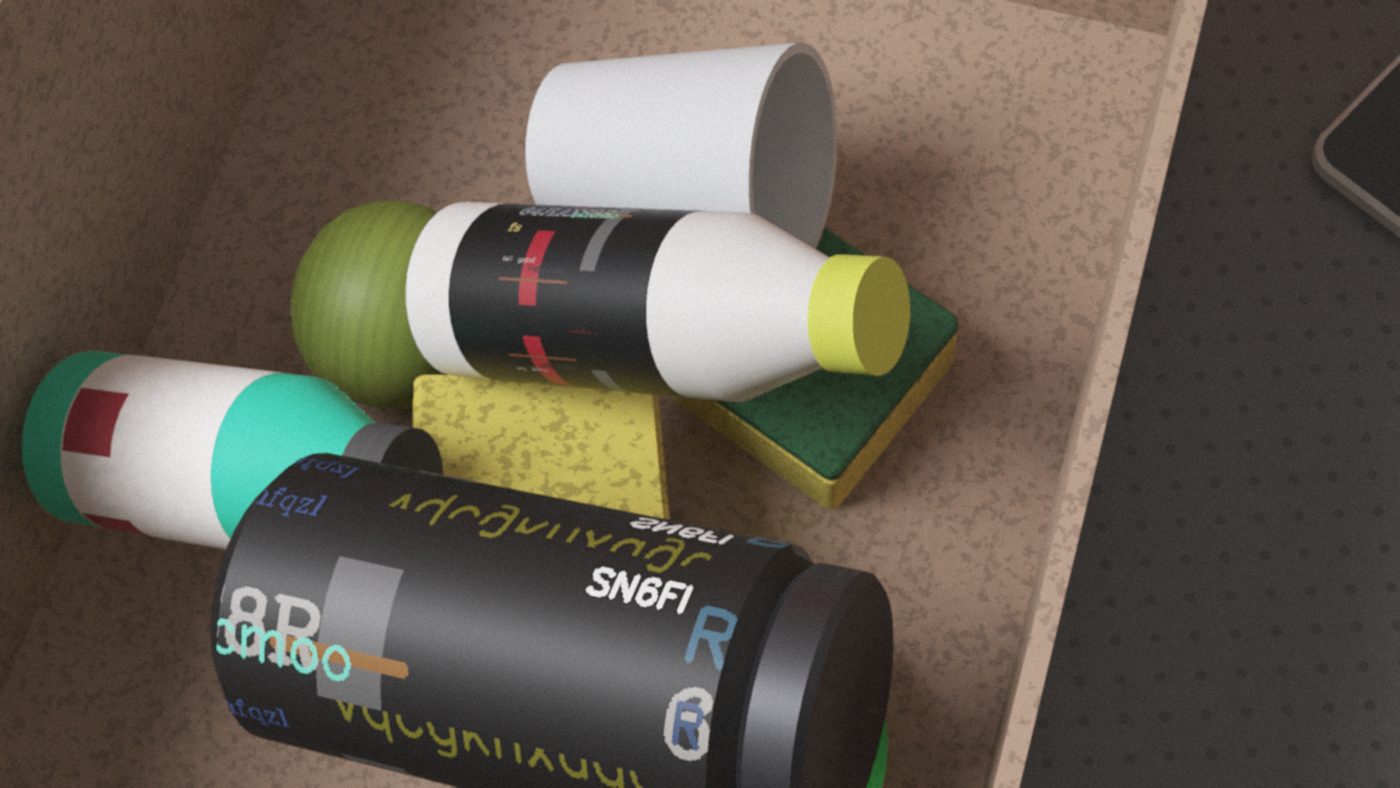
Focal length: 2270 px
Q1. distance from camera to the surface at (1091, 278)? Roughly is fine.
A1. 72 centimeters

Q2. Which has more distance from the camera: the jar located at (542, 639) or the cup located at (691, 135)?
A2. the cup

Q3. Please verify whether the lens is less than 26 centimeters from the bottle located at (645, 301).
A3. no

